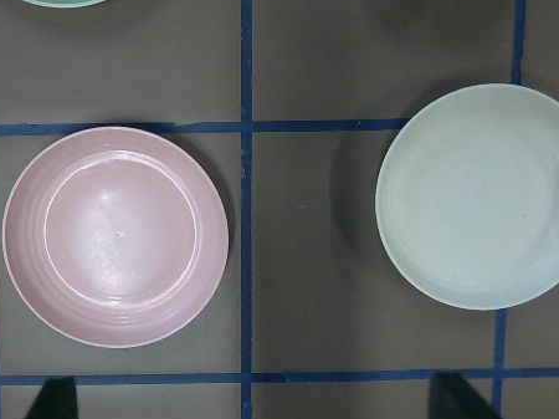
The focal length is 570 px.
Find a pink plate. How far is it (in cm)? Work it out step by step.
Position in the image: (114, 236)
Edge pixels: (3, 238), (229, 238)
Span in the image = 229 - 3 = 226 px
Actual span: about 20.8 cm
Distance from the camera = focal length * actual span / span in the image = 570 * 20.8 / 226 = 52.5 cm
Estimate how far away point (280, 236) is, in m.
0.540
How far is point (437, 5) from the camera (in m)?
0.511
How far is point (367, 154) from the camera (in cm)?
52.8
